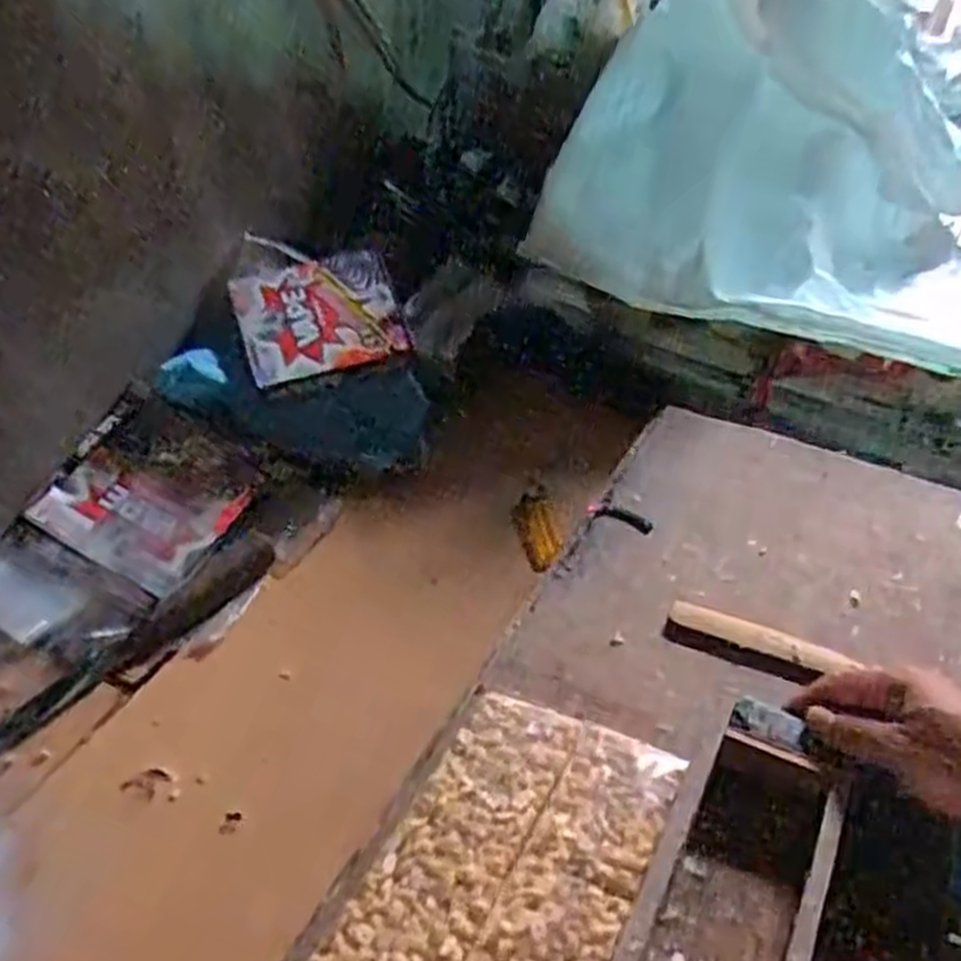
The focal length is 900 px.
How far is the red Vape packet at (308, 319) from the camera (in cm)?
81.2
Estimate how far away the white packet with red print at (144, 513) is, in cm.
74.0
